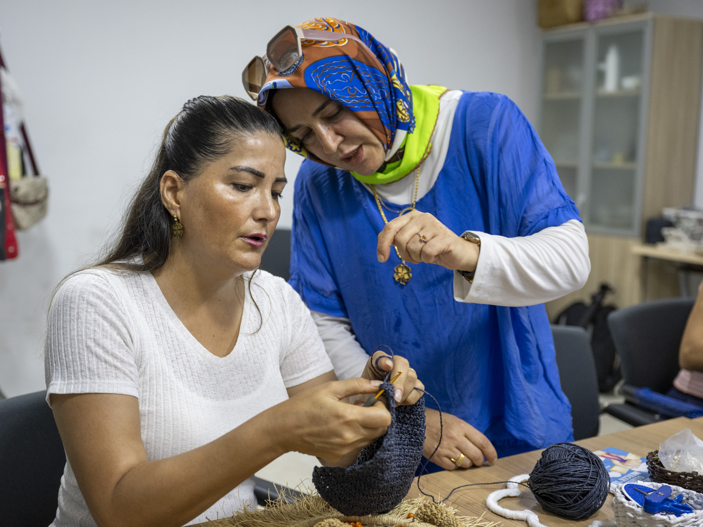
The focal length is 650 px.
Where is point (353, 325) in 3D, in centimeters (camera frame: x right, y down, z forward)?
(0, 14, 149)

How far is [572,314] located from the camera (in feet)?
14.3

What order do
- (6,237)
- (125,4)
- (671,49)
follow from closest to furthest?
(6,237)
(125,4)
(671,49)

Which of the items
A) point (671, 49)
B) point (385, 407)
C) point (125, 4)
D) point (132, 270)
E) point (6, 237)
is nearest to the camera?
point (385, 407)

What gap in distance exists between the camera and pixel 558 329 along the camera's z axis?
6.18ft

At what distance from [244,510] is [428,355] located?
534 millimetres

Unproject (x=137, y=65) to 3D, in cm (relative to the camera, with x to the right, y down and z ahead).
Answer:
(-115, -106, 345)

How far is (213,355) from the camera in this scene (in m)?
1.20

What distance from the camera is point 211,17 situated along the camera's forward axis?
3.63 metres

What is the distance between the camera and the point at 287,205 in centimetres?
393

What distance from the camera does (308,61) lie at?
4.10 feet

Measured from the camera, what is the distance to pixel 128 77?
3438mm

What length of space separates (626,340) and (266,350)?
4.28ft

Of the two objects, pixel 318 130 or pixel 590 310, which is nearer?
pixel 318 130

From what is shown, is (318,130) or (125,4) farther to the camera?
(125,4)

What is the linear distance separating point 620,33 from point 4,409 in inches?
172

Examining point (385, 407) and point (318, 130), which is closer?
point (385, 407)

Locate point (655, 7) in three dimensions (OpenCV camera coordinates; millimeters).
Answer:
(2155, -1815, 4641)

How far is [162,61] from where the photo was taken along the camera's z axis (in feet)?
11.5

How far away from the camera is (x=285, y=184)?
3.91ft

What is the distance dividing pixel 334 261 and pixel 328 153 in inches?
11.1

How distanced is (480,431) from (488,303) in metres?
0.34

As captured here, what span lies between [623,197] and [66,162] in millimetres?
3520
